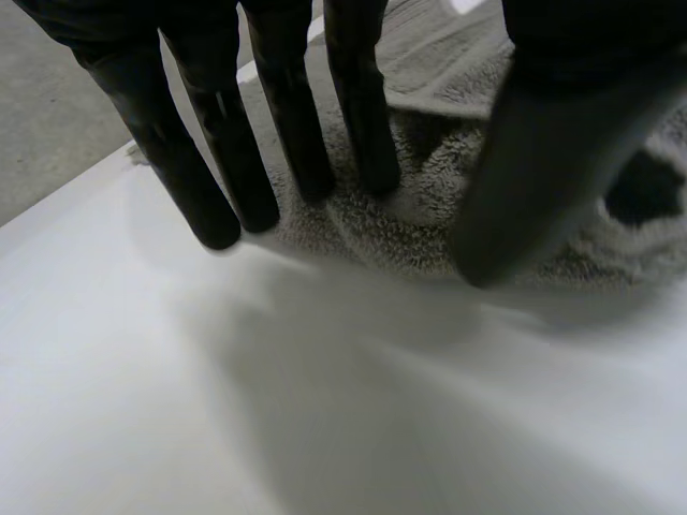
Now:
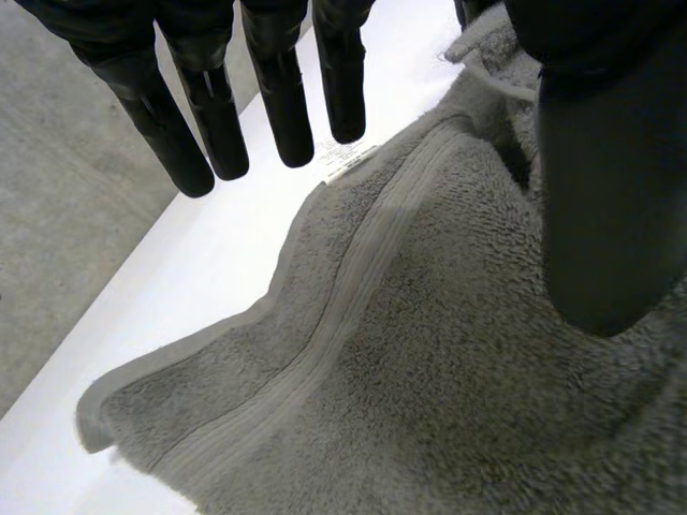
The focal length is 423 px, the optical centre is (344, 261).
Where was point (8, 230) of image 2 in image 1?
out of view
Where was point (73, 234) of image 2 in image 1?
[50, 109]
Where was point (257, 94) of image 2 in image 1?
hidden
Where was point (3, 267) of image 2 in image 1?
out of view
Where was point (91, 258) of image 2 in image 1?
[64, 143]
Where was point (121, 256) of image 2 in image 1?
[99, 154]
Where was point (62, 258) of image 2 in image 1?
[29, 131]
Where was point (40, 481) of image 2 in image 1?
out of view
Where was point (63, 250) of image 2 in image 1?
[33, 123]
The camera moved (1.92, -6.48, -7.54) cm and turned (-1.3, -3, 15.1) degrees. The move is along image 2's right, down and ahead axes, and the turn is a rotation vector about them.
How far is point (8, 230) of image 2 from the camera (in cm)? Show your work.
In image 1: out of view, so can't triangulate
Depth ≈ 56.5 cm
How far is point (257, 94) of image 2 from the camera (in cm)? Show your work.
In image 1: hidden, so can't triangulate
Depth ≈ 77.6 cm
